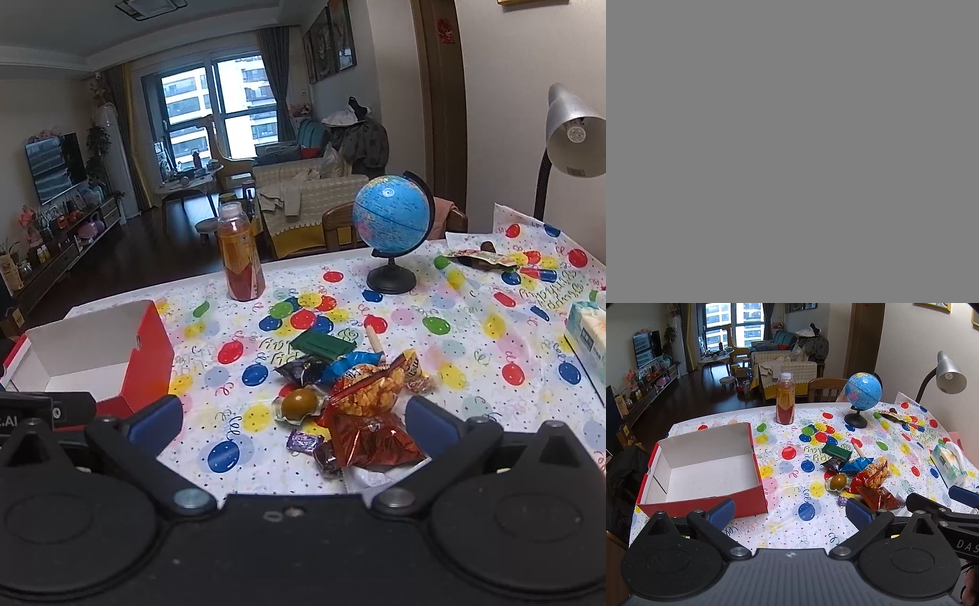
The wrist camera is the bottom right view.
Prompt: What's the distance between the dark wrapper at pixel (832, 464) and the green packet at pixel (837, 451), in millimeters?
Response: 81 millimeters

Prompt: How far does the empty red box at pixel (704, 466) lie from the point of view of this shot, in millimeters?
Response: 468 millimeters

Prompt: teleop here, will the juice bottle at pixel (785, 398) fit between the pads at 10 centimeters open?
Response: yes

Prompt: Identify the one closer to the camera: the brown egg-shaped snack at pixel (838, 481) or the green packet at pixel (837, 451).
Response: the brown egg-shaped snack

